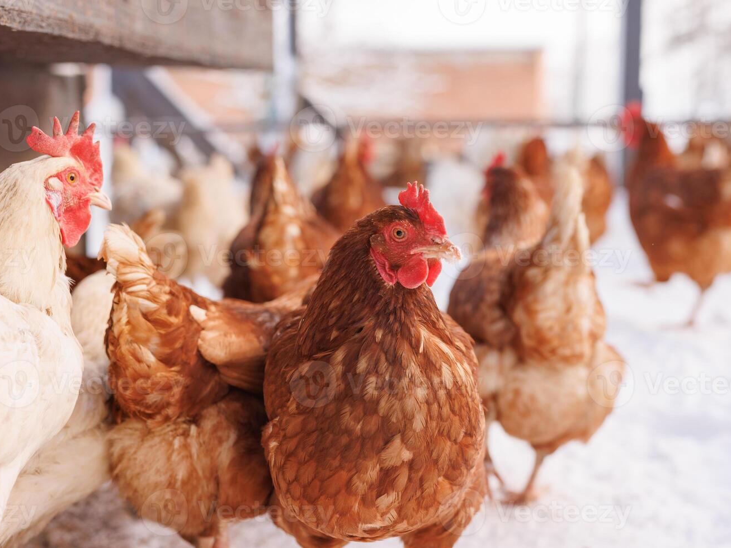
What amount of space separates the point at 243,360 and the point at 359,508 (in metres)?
0.59

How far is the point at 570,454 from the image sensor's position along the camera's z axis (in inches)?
109

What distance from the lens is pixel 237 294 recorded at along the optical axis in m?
2.92

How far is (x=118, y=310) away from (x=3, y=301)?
12.8 inches

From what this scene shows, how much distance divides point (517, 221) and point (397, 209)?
1.69 metres

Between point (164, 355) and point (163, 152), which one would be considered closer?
point (164, 355)

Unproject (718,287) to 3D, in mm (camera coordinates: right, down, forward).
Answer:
(3073, 114, 5264)

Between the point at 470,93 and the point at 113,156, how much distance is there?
10.7 m

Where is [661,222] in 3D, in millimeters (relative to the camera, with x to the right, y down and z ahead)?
(2206, -386, 4506)

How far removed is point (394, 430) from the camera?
138cm

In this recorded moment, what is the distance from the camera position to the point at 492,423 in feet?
7.54

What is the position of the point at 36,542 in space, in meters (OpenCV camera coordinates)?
(-1.14, 0.93, 2.04)

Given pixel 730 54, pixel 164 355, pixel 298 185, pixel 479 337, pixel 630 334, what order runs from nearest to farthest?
pixel 164 355, pixel 479 337, pixel 630 334, pixel 298 185, pixel 730 54

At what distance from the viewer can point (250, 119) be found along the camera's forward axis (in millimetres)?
11467

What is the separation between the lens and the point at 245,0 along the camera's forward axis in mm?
3127

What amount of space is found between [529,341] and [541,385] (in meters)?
0.17

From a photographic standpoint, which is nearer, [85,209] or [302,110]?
[85,209]

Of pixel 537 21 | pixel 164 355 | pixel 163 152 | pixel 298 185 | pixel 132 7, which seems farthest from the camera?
pixel 537 21

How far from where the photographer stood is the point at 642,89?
820 centimetres

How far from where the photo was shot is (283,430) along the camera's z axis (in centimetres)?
151

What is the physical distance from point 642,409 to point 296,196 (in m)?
2.11

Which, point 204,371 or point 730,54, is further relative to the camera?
point 730,54

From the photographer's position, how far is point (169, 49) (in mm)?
2286
